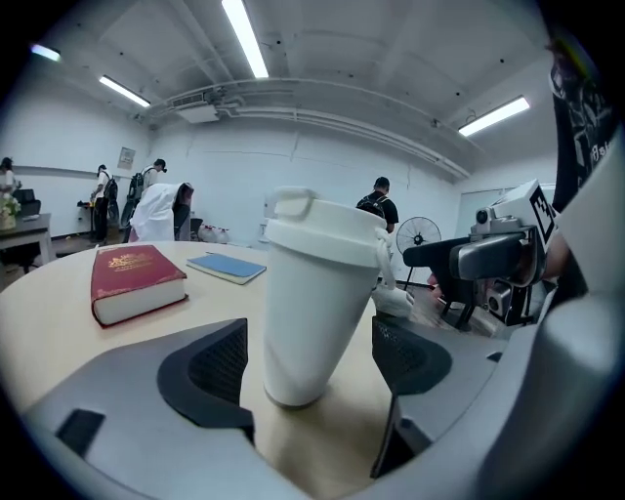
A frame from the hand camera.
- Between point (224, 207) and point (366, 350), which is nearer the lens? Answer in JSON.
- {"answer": "point (366, 350)"}
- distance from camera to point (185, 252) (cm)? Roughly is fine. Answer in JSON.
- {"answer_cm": 46}
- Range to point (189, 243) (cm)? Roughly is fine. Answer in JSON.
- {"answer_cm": 58}
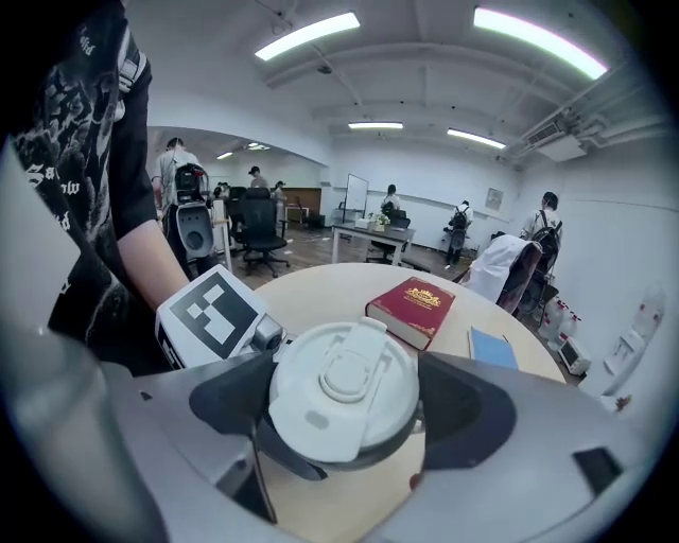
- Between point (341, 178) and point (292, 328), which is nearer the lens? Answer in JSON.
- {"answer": "point (292, 328)"}
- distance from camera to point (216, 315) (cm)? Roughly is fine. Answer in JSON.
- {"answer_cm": 10}
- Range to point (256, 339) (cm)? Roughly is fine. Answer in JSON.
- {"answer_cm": 12}
